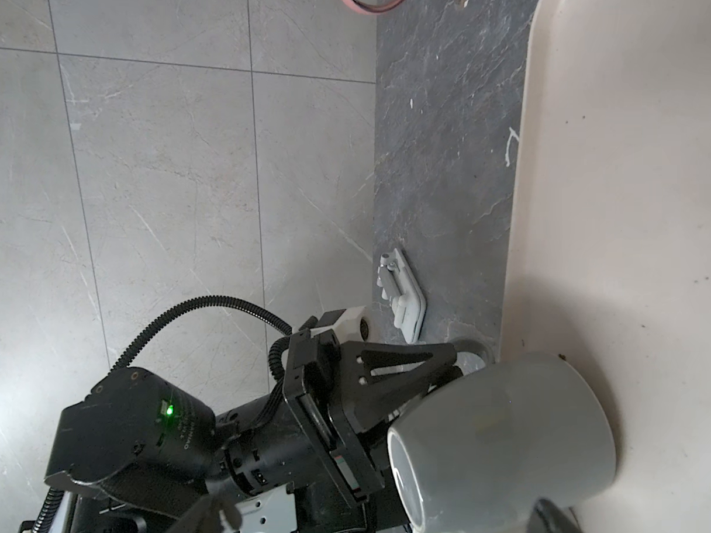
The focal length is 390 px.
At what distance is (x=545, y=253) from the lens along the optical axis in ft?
0.800

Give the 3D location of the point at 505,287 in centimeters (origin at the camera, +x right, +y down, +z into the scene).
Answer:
(11.5, 1.6, 29.4)

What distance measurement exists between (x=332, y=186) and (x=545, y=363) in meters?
0.524

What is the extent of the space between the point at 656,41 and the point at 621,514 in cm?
21.6

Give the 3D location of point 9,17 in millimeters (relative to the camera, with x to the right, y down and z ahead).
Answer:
(-445, -300, 552)

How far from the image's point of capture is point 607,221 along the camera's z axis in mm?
199

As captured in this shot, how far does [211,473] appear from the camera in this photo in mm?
240

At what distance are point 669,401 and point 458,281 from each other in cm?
20.7

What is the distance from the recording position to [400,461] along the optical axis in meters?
0.199

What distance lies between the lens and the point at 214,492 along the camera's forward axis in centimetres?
24.3

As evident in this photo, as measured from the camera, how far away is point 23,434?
64.7 cm

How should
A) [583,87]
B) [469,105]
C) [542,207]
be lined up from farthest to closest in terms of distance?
[469,105]
[542,207]
[583,87]

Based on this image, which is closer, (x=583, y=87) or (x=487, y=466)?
(x=487, y=466)

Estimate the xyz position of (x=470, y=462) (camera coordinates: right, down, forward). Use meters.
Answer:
(0.058, 0.092, 0.188)

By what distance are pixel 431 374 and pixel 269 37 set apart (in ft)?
1.884

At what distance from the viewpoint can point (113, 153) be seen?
23.85 inches

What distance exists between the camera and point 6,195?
58.5 cm

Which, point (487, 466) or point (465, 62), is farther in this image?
point (465, 62)

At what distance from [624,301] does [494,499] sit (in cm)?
11.4

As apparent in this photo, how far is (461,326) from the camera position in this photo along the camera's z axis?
362 mm

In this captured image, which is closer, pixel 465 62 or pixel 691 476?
pixel 691 476

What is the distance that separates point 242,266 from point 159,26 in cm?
34.0

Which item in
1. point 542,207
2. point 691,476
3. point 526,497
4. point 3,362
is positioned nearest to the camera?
point 691,476
